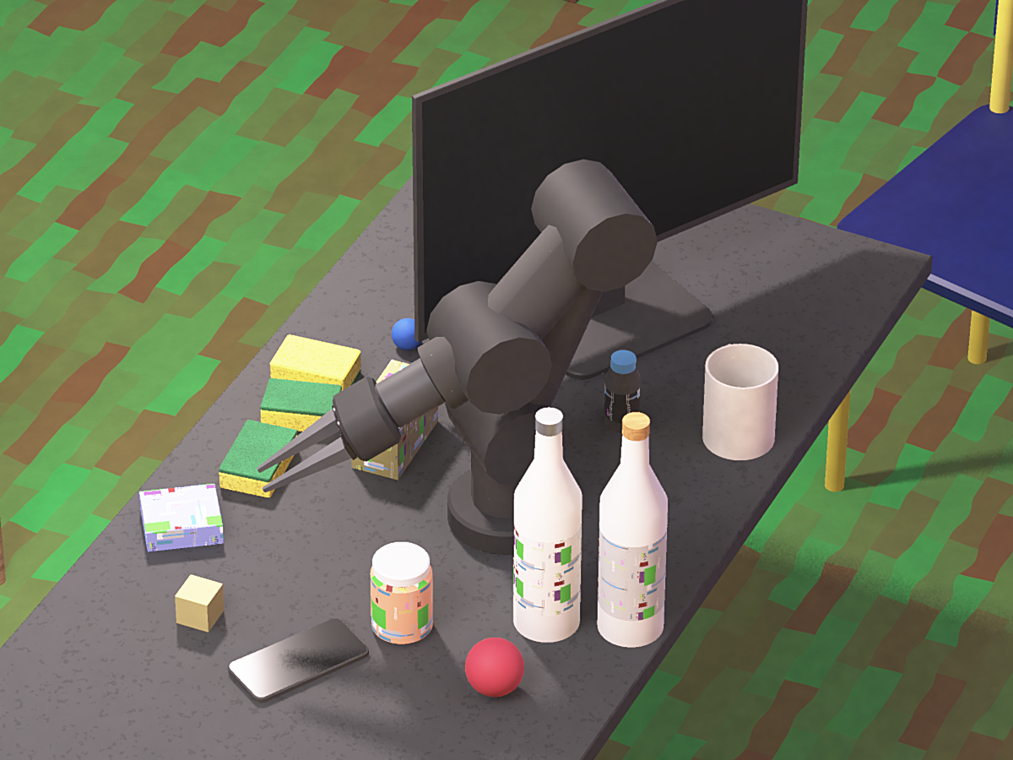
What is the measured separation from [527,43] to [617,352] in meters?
2.090

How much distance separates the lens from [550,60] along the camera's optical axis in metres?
5.195

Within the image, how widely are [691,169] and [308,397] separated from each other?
55.7 centimetres

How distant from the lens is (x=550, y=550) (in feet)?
16.241

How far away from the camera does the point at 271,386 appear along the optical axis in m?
5.349

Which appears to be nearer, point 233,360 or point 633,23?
point 633,23

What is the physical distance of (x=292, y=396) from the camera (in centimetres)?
533.3

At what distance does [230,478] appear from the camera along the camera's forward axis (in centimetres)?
523.3

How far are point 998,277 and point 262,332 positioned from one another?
1.231m

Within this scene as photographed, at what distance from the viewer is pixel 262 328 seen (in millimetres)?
6712

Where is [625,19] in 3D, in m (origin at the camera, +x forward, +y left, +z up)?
(5.233, -0.141, 0.427)

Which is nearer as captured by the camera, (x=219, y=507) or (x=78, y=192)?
(x=219, y=507)

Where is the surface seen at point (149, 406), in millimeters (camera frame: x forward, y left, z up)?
(6561, 530, -40)

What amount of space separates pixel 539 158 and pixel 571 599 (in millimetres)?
577

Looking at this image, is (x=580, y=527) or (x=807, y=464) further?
(x=807, y=464)

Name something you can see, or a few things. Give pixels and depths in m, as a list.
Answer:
- sponge (316, 362): 5.382 m
- box (181, 518): 5.160 m

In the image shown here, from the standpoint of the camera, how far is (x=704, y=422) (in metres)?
5.302

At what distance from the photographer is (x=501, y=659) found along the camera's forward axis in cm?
492.3
